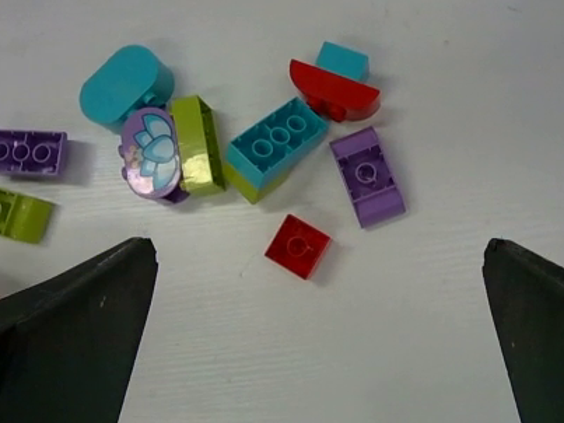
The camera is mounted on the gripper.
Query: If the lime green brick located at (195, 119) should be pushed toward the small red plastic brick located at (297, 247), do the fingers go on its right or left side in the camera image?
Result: left
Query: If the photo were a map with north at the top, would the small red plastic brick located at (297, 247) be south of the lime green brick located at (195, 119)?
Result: yes
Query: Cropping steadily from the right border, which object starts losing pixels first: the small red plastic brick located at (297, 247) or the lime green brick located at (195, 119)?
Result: the small red plastic brick
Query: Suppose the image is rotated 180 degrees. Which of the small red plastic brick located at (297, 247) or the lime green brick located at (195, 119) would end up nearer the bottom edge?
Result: the lime green brick
